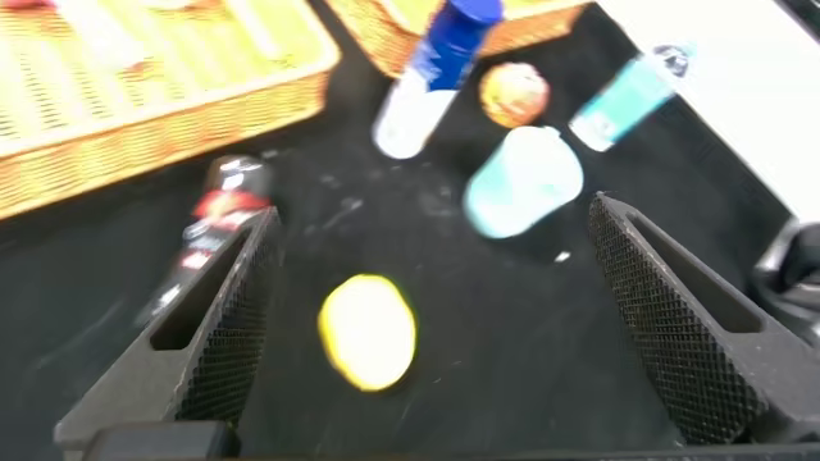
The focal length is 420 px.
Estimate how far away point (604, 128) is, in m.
0.536
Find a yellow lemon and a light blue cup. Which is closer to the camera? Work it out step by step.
Yellow lemon: at (365, 315), depth ≈ 28.8 cm
Light blue cup: at (547, 181), depth ≈ 39.5 cm
Compare the depths: 28.8 < 39.5
Answer: yellow lemon
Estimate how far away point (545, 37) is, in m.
0.640
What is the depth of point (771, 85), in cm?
65.0
